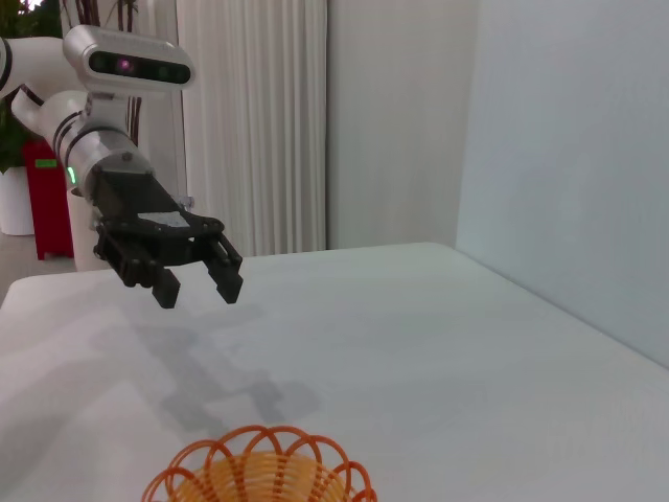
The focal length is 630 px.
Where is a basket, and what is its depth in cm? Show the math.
Position in the image: (284, 475)
Edge pixels: (170, 463), (358, 463)
Size in the image = 358 - 170 = 188 px
Physical size ~ 10.9 cm
Distance from the camera = focal length * physical size / size in the image = 630 * 10.9 / 188 = 36.5 cm
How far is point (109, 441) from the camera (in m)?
0.464
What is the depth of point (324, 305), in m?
0.721
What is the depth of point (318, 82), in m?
1.526
